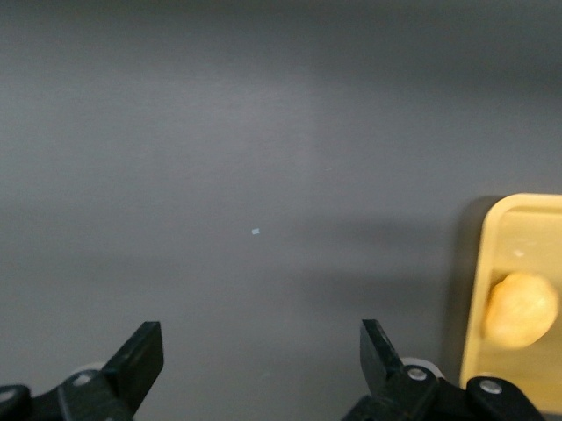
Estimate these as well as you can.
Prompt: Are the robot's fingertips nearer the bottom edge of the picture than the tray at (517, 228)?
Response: Yes

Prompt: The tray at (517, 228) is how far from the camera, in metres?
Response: 0.401 m

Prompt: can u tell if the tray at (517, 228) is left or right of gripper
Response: Right

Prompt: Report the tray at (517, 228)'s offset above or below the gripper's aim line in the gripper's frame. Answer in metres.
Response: Up: 0.024 m

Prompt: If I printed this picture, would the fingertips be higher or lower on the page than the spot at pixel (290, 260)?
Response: Lower

